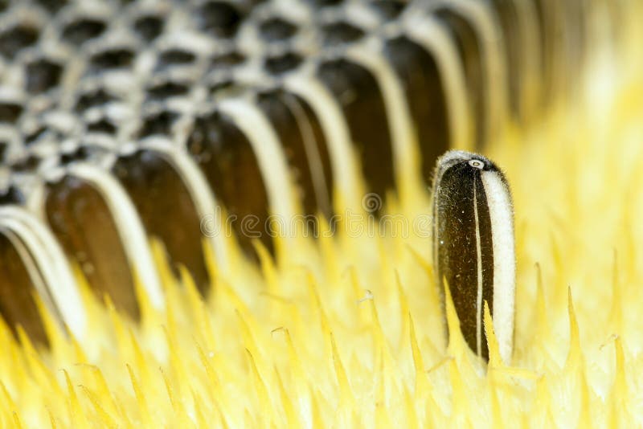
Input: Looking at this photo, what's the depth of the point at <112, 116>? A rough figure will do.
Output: 3 in
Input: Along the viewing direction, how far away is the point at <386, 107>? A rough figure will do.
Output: 3 in
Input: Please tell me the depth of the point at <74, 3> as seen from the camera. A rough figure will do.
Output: 3 in
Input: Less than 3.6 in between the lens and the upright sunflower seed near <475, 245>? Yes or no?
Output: yes
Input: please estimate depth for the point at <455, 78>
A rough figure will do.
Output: 3 in
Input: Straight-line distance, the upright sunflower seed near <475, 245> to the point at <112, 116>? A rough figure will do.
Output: 1 in
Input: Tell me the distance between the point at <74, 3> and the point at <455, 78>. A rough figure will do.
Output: 1 in
